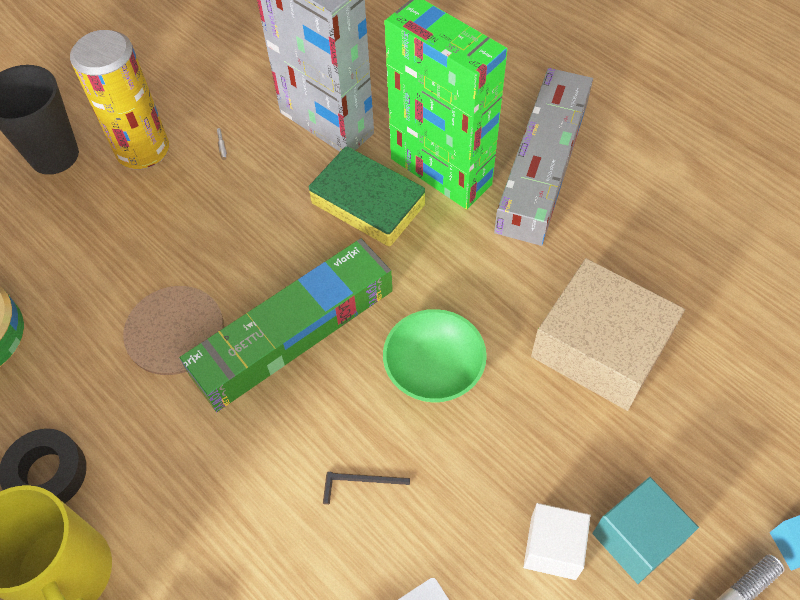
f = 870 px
- how far is point [34, 569] from the cup at [41, 128] in real life
a. 0.595 m
b. 0.384 m
c. 0.248 m
d. 0.160 m
- b
- Not the pixel distance, the real one: how far is the box at [606, 333] from the bolt at [754, 580]?
a. 0.131 m
b. 0.206 m
- b
- How far does the camera sit from the box at [606, 333]?
a. 1.214 m
b. 0.684 m
- b
- Tell me whether the cup at [41, 128] is closer to the camera than the bolt at [754, 580].
a. No
b. Yes
- a
- Which lies at a shorter distance from the camera: point [379, 43] or point [253, 348]?
a. point [253, 348]
b. point [379, 43]
- a
- I'm wondering how far point [253, 348] is from point [771, 446].
a. 0.784 m
b. 0.225 m
c. 1.465 m
d. 0.420 m
- d
- which is deeper point [57, 69] or point [34, 569]
a. point [34, 569]
b. point [57, 69]
- b
